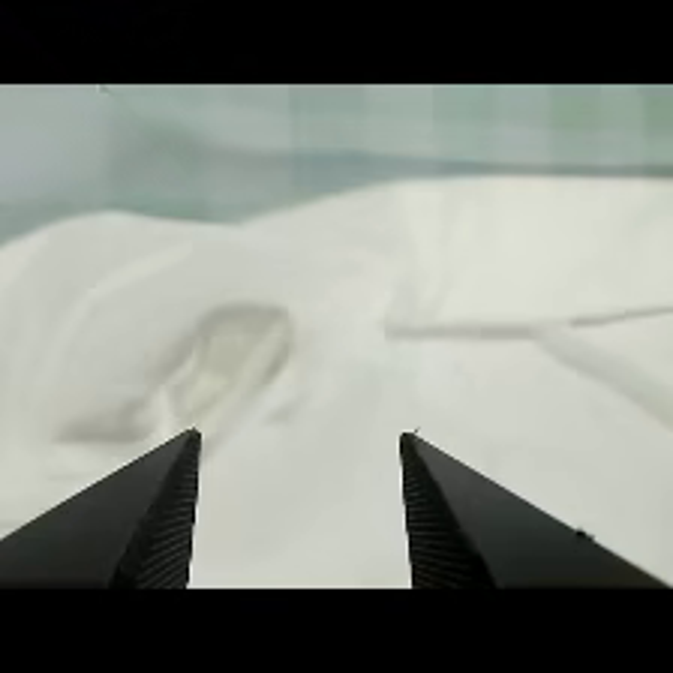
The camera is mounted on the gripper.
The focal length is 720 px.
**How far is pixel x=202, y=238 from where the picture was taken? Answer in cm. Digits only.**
28.5

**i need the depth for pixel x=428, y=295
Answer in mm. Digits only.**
345

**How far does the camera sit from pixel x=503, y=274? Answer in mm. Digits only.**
368

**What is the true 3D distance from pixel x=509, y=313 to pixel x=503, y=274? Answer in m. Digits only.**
0.021

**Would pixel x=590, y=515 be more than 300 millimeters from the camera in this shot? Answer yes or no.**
yes

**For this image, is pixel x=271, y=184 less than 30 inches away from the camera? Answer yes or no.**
yes

